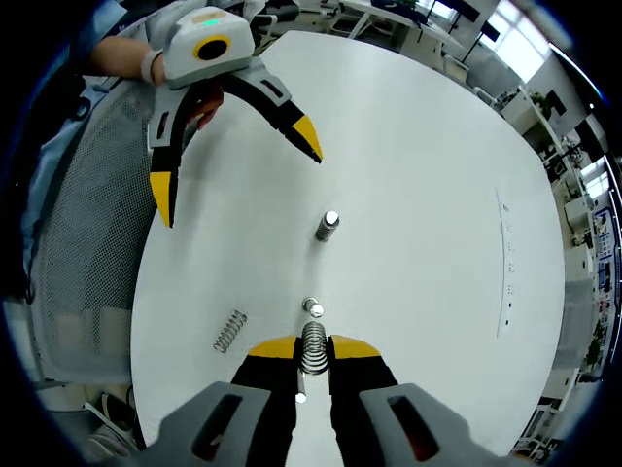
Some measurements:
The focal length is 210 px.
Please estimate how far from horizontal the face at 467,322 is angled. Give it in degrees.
about 0 degrees
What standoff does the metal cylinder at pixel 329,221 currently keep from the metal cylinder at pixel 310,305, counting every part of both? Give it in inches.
about 2.4 inches
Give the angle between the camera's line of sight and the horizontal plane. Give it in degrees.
about 74 degrees
